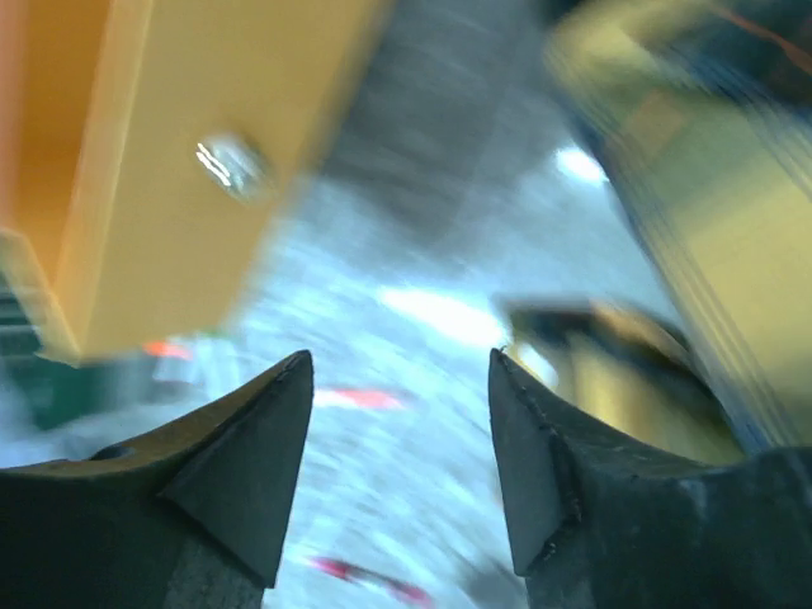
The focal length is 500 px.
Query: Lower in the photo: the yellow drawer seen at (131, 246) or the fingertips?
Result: The fingertips
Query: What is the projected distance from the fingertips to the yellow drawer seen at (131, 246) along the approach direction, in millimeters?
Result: 50mm
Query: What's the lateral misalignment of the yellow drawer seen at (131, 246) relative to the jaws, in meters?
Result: Left by 0.100m
